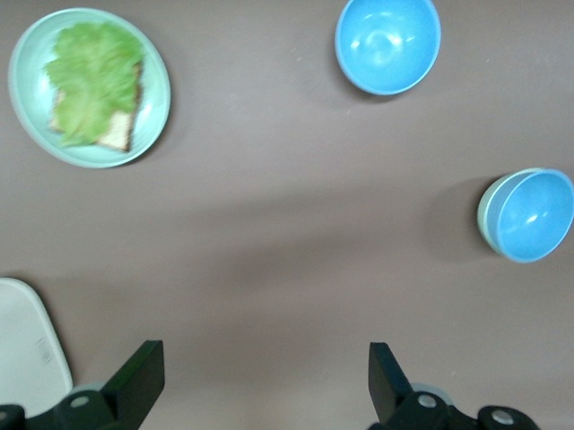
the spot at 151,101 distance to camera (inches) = 18.9
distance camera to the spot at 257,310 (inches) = 22.1
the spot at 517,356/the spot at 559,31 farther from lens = spot at 517,356
